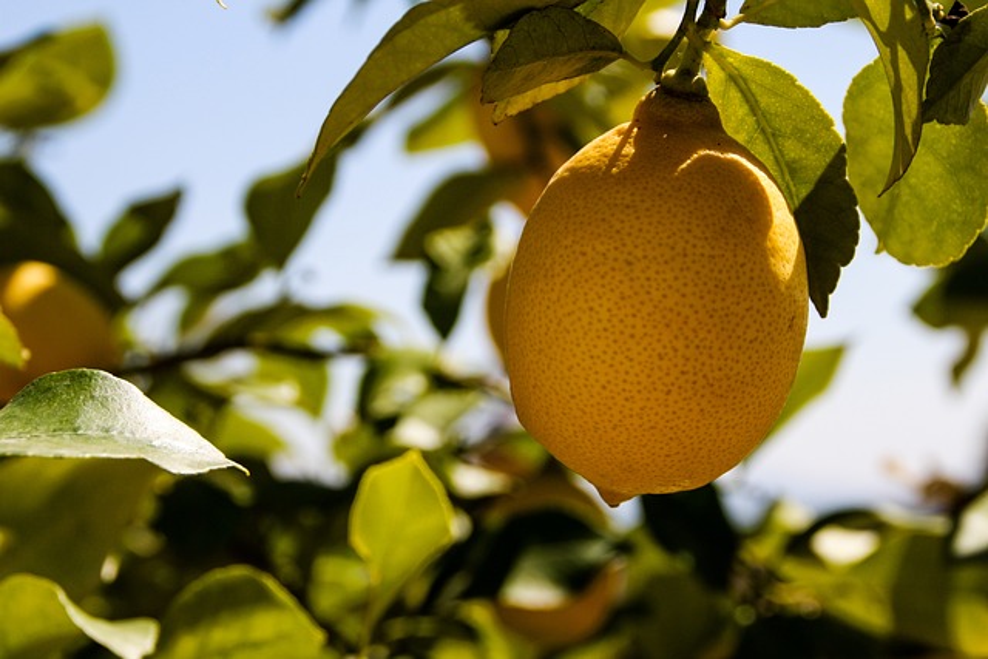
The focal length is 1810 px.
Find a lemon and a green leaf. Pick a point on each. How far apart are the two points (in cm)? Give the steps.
Lemon: at (655, 303), depth ≈ 37.6 cm
Green leaf: at (792, 156), depth ≈ 41.7 cm
Difference in the image plane ≈ 4.9 cm
Depth difference = 41.7 - 37.6 = 4.1 cm
Straight-line distance = √(difference in the image plane² + depth difference²) = √(4.9² + 4.1²) = 6.4 cm
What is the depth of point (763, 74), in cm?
41.1
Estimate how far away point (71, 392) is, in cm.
36.2
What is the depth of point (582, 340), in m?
0.382
